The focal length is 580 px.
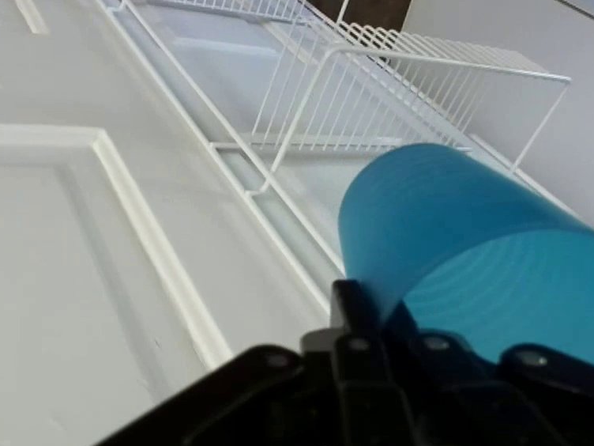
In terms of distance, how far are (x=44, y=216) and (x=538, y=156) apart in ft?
3.573

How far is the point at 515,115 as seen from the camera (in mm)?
1249

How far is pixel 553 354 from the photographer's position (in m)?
0.123

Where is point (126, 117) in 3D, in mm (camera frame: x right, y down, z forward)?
(-134, -83, 453)

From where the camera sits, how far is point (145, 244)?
1.150ft

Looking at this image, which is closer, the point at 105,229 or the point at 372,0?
the point at 105,229

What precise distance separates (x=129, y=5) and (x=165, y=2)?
0.090m

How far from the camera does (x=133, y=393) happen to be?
0.873 feet

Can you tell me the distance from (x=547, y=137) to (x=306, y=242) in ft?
3.088

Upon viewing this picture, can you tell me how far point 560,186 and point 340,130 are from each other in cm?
75.9

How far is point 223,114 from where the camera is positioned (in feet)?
1.706

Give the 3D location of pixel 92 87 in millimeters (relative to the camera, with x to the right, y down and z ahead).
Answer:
(-169, -111, 473)

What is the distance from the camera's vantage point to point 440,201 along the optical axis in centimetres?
15.6

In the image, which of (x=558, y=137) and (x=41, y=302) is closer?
(x=41, y=302)

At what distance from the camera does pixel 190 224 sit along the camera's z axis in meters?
0.375

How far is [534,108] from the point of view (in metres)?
1.216

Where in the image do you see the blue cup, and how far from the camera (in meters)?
[446, 192], 0.159 meters

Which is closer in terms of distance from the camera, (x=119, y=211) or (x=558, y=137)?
(x=119, y=211)
